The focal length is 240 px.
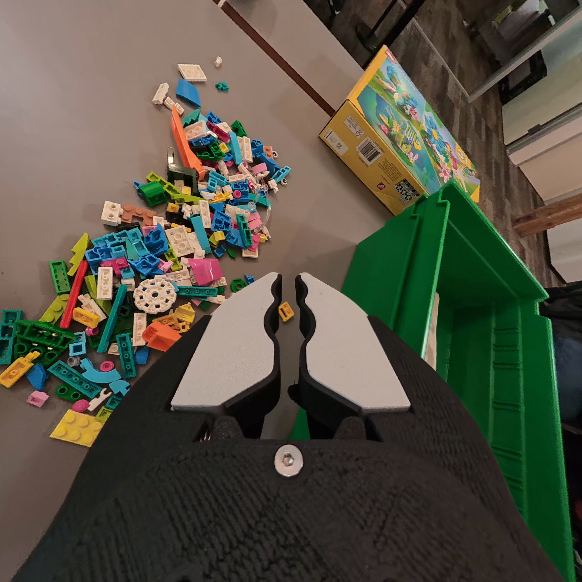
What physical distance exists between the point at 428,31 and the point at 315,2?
2.022 m

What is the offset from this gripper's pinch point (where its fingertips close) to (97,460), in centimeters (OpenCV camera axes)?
(-4.2, 4.5, -9.1)

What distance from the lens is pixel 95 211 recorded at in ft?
0.627

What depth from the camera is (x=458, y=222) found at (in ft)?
0.859

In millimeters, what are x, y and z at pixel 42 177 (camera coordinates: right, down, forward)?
(-182, -83, 178)

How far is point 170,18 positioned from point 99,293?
0.309 metres

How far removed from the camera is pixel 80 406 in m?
0.159

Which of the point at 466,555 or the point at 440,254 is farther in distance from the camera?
the point at 440,254

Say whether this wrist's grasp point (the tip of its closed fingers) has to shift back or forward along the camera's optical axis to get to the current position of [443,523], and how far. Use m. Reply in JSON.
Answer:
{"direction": "back", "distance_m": 0.103}

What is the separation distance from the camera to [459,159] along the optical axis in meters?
0.426

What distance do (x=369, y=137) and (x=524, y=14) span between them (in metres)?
5.313

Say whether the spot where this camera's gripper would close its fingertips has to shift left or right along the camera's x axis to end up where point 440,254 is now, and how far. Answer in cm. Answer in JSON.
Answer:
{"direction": "right", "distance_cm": 11.6}

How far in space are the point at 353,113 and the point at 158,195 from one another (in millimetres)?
254

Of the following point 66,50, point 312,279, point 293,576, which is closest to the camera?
point 293,576

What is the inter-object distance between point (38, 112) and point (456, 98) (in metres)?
3.943

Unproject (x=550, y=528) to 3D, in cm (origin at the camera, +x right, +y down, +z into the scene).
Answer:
(21.6, 19.7, 20.3)

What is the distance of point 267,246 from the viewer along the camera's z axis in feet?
0.865

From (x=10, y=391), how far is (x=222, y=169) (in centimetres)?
23.3

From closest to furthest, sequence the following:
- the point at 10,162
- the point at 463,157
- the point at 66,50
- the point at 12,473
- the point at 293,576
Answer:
the point at 293,576
the point at 12,473
the point at 10,162
the point at 66,50
the point at 463,157

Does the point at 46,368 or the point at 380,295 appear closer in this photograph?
the point at 46,368

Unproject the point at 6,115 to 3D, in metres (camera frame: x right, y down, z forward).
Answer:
(-0.205, -0.127, 0.176)

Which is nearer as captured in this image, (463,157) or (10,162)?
(10,162)

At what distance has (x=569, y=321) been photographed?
1.314 m

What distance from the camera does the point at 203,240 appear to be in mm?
218

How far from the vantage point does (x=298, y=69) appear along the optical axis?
1.160 feet

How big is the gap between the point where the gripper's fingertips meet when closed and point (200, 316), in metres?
0.109

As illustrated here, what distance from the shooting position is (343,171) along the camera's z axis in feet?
1.171
